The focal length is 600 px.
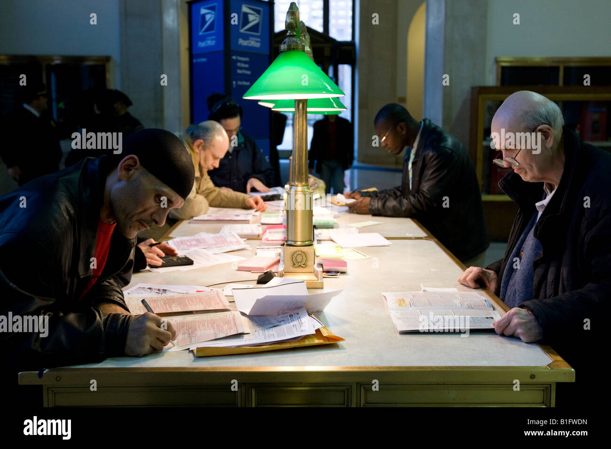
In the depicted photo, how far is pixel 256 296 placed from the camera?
2180mm

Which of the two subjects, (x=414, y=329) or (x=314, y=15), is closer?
(x=414, y=329)

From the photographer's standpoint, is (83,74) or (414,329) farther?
(83,74)

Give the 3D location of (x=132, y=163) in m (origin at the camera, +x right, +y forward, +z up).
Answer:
(-0.51, 1.78, 0.18)

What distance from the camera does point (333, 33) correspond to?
16547 millimetres

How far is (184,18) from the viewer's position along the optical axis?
43.5 feet

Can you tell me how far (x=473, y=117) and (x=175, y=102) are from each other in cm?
347

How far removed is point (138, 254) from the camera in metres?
2.79

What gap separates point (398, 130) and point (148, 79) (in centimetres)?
365

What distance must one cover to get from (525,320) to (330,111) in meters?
1.99

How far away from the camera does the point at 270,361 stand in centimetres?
174

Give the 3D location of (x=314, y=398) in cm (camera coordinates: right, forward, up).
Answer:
(2, 169, -49)

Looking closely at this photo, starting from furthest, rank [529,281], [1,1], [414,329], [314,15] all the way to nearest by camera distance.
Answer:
[314,15], [1,1], [529,281], [414,329]

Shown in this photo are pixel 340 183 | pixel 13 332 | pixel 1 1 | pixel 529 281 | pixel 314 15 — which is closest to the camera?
pixel 13 332

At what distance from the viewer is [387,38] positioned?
15.3 m

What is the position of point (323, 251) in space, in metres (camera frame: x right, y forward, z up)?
(0.09, 3.10, -0.14)

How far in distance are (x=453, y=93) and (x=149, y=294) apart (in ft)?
18.0

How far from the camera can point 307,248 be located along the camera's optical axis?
8.02ft

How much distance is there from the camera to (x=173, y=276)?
271 centimetres

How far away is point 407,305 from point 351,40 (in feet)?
49.5

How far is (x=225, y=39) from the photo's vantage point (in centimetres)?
672

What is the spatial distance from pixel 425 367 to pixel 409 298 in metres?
0.61
